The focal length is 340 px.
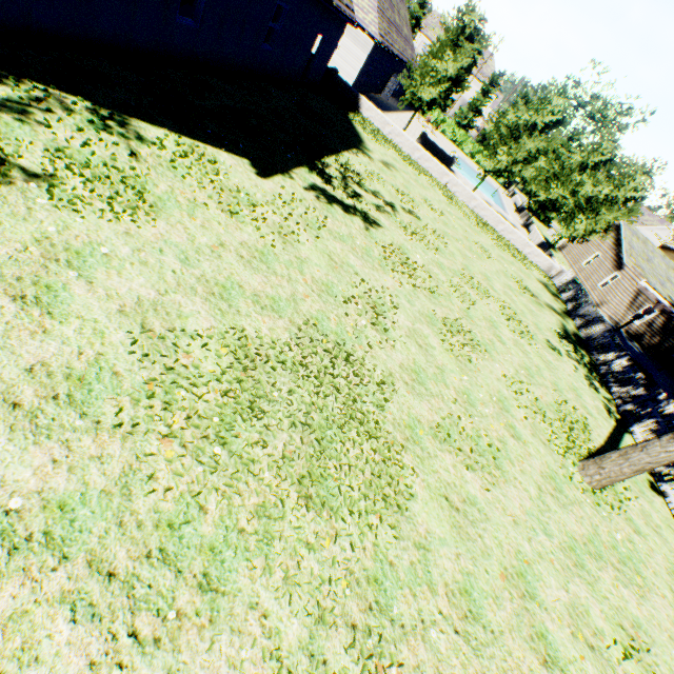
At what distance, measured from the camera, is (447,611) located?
4.23 m

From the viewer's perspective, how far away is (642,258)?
28641 mm

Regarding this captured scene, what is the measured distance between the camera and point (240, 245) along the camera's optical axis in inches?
255

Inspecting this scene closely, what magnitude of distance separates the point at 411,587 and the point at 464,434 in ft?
10.7

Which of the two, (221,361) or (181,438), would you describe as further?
(221,361)

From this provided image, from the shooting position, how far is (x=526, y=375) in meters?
10.4

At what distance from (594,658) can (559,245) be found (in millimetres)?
42645

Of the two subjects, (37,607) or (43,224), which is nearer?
(37,607)

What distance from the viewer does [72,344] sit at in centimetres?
373

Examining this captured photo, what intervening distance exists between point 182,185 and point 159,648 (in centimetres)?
693

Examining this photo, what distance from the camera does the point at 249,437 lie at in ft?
13.6

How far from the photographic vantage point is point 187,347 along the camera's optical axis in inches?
177

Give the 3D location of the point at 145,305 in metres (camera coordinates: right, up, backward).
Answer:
(-2.57, 0.42, -4.54)

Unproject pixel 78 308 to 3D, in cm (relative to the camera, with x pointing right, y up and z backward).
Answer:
(-308, 35, -402)

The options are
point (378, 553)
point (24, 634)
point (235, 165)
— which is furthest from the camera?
point (235, 165)

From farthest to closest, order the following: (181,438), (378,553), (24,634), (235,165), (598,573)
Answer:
(235,165) → (598,573) → (378,553) → (181,438) → (24,634)

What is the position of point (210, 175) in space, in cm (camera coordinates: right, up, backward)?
(-280, 356, -743)

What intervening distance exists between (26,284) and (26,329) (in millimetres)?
636

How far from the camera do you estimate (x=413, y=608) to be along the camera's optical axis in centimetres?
402

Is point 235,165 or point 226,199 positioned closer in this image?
point 226,199

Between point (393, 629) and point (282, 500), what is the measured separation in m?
1.86

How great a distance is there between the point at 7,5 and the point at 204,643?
10.7 meters

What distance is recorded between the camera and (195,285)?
523 cm
